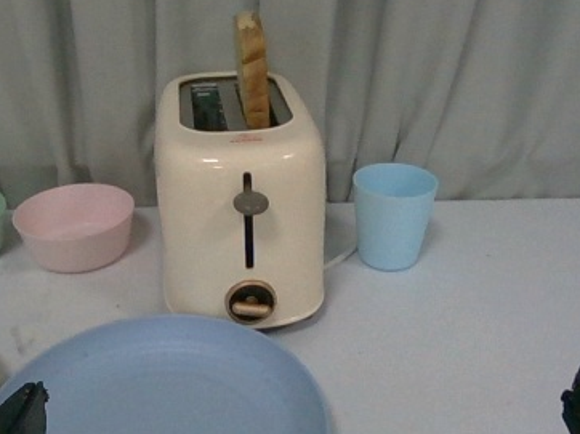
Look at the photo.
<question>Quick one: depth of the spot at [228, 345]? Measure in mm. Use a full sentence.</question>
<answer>The z-distance from the camera to the spot at [228, 345] is 499mm.</answer>
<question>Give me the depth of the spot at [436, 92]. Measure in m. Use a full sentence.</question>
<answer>Along the camera's viewing axis, the spot at [436, 92] is 0.673m out.</answer>
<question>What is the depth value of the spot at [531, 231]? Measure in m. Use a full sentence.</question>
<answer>Relative to the camera, the spot at [531, 231] sits at a depth of 0.713m.</answer>
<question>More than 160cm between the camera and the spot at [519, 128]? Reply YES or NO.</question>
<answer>NO</answer>
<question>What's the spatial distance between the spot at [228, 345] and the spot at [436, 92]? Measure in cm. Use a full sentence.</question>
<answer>Going straight from the spot at [228, 345] to the spot at [436, 92] covers 34.9cm.</answer>
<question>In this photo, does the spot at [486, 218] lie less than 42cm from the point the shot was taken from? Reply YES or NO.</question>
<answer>NO</answer>
